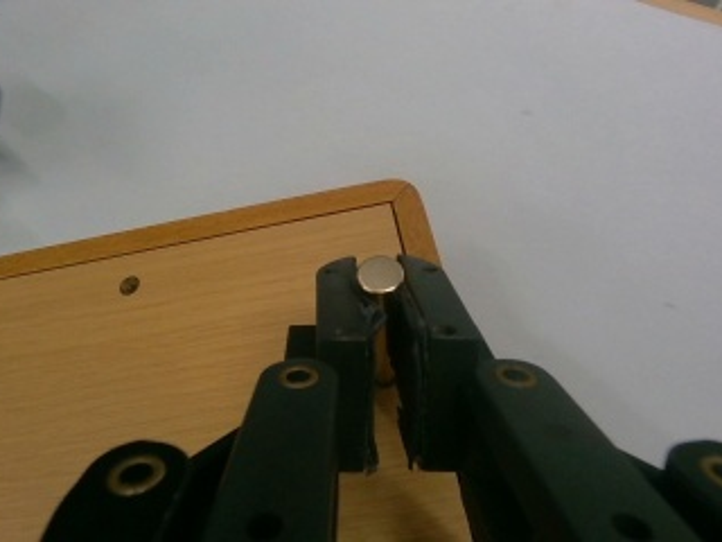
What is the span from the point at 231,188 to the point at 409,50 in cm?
13.6

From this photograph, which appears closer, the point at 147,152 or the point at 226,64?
the point at 147,152

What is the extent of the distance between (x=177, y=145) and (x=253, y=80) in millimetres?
61

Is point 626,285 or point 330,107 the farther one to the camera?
point 330,107

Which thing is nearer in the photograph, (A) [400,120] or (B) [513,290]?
(B) [513,290]

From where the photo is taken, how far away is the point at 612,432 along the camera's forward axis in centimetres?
15.1

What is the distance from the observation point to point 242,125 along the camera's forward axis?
244 mm

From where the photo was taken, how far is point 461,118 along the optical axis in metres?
0.24

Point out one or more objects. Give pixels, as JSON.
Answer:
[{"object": "wooden board", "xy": [141, 339]}, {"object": "small metal peg", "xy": [377, 274]}]

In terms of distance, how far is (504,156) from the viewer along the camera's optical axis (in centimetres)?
22.4

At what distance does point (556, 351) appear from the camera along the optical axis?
16.6cm

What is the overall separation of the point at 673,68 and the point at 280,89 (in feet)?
0.67

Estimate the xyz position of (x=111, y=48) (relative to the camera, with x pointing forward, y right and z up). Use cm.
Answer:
(28.7, -15.1, 13.5)

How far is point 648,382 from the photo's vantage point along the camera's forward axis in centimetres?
15.9

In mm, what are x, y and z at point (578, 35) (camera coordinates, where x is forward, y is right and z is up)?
(281, 122, 133)

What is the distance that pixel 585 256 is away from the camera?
0.19 m

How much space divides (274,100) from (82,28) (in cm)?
15.4

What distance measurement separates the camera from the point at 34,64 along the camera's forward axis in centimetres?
27.9
